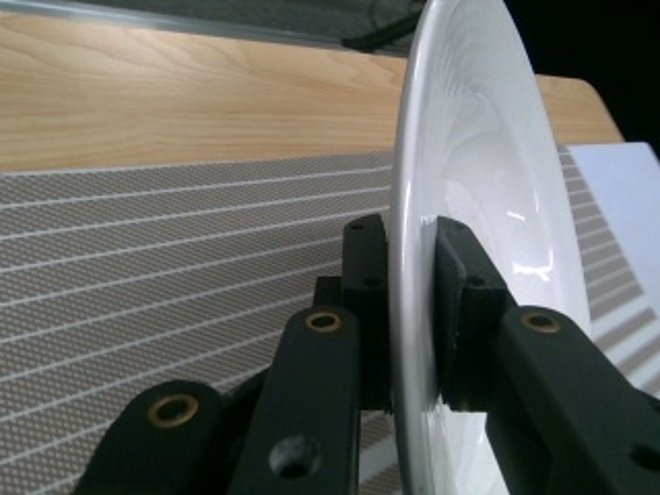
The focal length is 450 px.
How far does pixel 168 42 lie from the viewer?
0.265 m

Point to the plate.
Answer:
(477, 155)

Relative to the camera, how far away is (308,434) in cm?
5.3

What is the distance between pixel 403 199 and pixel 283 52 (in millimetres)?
257

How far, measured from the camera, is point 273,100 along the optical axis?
0.934 ft

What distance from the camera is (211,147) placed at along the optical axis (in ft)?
0.827

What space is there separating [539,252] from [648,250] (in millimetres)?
285

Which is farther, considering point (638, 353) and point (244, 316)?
point (638, 353)

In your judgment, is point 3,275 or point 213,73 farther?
point 213,73

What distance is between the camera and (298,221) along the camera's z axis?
0.235 m

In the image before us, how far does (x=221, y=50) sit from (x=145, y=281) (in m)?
0.164

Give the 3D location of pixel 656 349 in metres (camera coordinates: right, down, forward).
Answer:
(0.265, 0.083, 0.345)

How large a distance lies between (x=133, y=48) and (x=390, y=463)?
0.256 m

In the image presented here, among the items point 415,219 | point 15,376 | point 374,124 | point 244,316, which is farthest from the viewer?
point 374,124

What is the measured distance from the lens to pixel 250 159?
26.1 cm

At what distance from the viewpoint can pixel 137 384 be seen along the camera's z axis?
0.573ft

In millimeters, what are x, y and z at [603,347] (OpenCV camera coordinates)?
(201, 74, 315)

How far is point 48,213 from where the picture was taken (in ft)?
0.599
